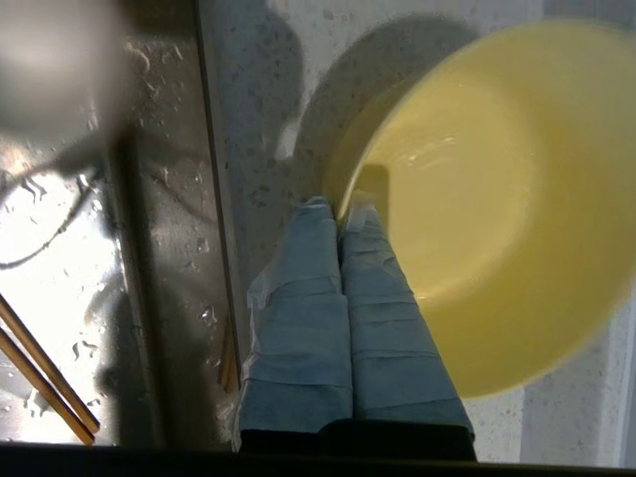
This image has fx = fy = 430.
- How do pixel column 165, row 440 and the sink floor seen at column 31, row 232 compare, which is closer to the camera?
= sink floor seen at column 31, row 232
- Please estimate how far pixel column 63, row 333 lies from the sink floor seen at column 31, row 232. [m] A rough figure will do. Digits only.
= 0.08
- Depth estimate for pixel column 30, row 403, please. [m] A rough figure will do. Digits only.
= 0.31
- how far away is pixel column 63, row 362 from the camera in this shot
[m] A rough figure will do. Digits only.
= 0.32
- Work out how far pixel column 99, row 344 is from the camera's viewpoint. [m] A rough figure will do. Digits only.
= 0.33
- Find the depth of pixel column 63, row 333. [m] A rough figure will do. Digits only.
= 0.32
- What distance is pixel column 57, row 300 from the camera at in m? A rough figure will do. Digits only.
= 0.31
